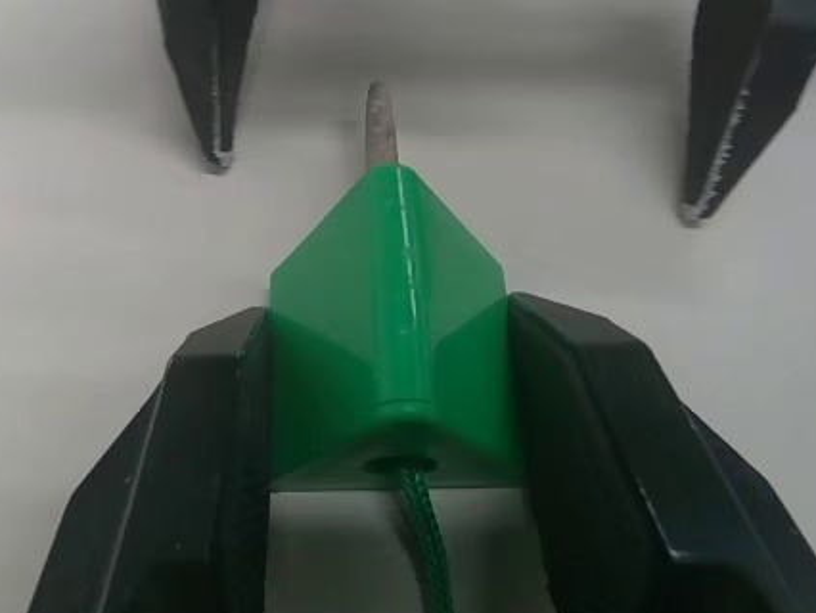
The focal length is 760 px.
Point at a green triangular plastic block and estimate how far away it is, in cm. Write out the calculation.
Position in the image: (389, 297)
Edge pixels: (390, 165), (397, 464)
Apparent size = sqrt((397 - 390)^2 + (464 - 165)^2) = 299 px
True size ≈ 3.3 cm
Depth = focal length * true size / apparent size = 760 * 3.3 / 299 = 8.4 cm
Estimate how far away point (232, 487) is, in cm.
6.5
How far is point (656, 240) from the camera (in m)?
0.11
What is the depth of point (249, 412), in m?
0.07
